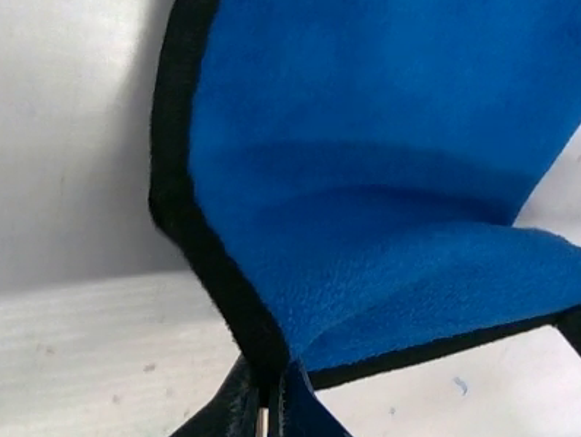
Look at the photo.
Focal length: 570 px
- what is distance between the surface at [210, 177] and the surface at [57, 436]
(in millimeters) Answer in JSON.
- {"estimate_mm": 102}
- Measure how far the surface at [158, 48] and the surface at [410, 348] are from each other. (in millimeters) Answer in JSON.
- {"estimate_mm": 106}
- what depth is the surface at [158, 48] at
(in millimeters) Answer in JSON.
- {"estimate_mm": 130}
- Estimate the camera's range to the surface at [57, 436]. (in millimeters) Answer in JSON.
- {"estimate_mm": 179}
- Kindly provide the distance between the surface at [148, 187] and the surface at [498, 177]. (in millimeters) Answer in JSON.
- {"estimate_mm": 122}
